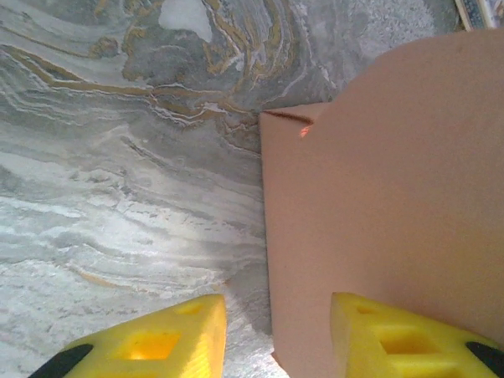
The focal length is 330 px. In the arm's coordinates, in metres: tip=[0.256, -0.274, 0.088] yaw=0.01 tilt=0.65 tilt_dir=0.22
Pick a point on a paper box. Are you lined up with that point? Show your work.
Paper box: pixel (400, 204)
Where the gripper would land if it went straight down: (180, 224)
Gap right in the image ≈ 0.020 m
Gap up in the image ≈ 0.035 m
Image right, in the arm's axes = (cos(yaw), sin(yaw)) = (cos(0.01), sin(0.01)) = (1.000, 0.010)
Image up, in the arm's axes = (-sin(yaw), cos(yaw)) = (-0.010, 1.000)
Move = gap right × image right + gap up × image up = 0.020 × (1.000, 0.010) + 0.035 × (-0.010, 1.000) = (0.020, 0.035) m
Goal = tip + move = (0.256, -0.274) + (0.020, 0.035) = (0.276, -0.239) m
Distance to move = √(0.020² + 0.035²) = 0.040 m
Lined up (within 0.02 m)? 0.040 ≥ 0.02, so no
